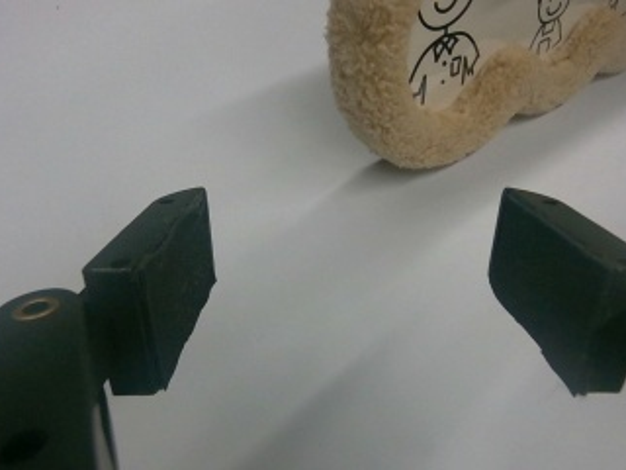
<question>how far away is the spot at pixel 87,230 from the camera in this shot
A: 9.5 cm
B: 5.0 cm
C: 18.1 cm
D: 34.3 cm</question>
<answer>C</answer>
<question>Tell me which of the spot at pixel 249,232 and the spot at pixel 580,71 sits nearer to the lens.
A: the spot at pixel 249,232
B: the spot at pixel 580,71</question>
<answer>A</answer>
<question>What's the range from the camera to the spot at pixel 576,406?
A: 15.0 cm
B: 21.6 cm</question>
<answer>A</answer>
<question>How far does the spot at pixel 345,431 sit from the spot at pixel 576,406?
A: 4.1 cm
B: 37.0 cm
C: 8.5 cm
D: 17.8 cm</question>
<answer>C</answer>
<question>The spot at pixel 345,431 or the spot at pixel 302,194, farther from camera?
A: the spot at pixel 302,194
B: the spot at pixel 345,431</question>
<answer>A</answer>
